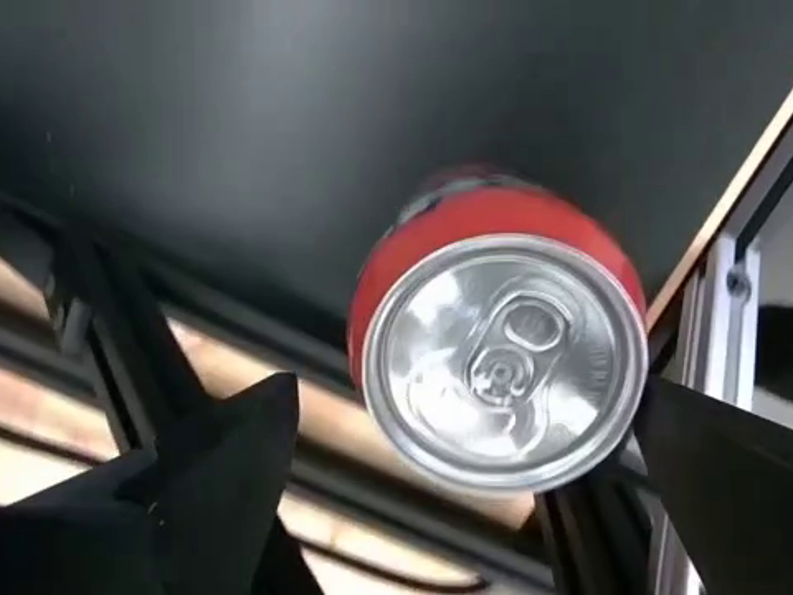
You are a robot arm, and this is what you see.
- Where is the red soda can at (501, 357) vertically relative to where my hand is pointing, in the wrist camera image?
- 1.0 centimetres up
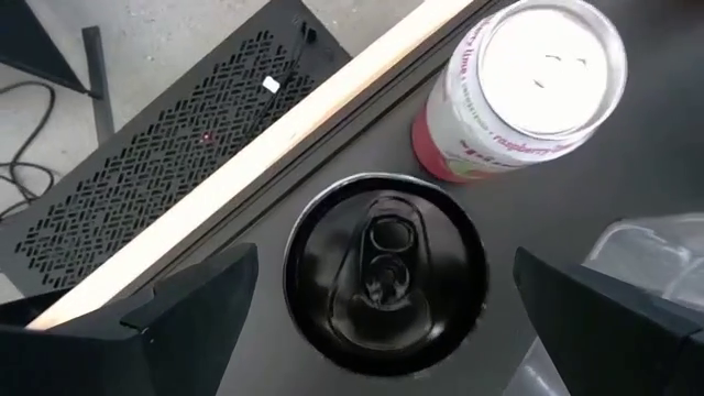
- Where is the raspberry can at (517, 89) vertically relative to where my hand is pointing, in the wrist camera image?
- 5.0 centimetres up
